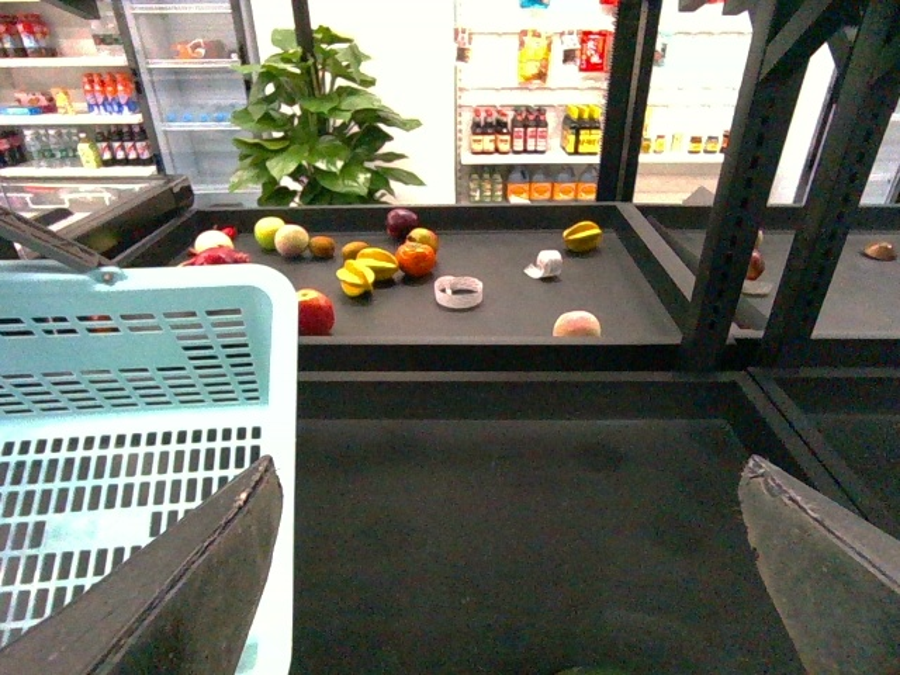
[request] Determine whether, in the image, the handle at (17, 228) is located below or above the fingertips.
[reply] Above
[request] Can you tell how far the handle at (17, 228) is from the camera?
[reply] 34.8 centimeters
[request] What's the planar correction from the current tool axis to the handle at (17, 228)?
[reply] Left: 28.0 centimeters, down: 4.1 centimeters
